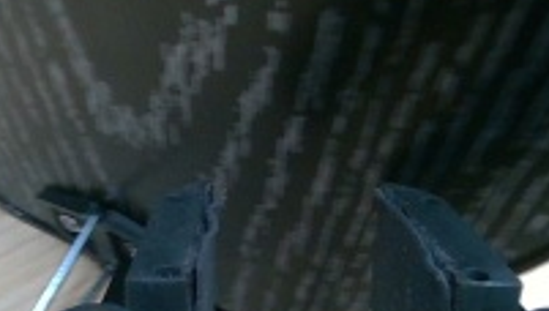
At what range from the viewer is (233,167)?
0.13 metres

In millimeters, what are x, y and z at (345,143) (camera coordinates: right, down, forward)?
(12, -2, 102)

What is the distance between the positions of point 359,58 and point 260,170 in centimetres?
3.6

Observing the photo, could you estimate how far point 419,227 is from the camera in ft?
0.29

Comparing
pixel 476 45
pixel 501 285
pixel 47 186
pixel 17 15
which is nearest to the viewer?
pixel 501 285

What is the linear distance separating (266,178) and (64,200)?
0.222ft

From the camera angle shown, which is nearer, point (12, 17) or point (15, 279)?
point (12, 17)

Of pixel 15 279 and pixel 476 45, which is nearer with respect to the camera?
pixel 476 45

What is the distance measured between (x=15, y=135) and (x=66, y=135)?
19 mm

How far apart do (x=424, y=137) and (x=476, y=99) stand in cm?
1.7

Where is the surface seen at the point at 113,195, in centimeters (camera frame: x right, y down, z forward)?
(-4.4, 1.1, 15.8)

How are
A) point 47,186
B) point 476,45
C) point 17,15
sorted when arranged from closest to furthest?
point 476,45 → point 17,15 → point 47,186

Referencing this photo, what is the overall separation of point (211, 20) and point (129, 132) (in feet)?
0.13

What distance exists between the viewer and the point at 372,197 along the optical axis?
0.11 meters

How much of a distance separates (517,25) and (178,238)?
63 mm

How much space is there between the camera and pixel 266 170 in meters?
0.13

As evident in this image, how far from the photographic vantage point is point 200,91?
0.410ft

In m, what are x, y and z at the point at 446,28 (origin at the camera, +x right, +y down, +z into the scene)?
(0.028, -0.021, 0.101)

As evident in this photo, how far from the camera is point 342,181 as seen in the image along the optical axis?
0.11 meters

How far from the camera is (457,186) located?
0.10m

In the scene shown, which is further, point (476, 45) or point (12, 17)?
point (12, 17)

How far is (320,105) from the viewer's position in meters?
0.12

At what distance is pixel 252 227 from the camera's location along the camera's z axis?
14.2cm
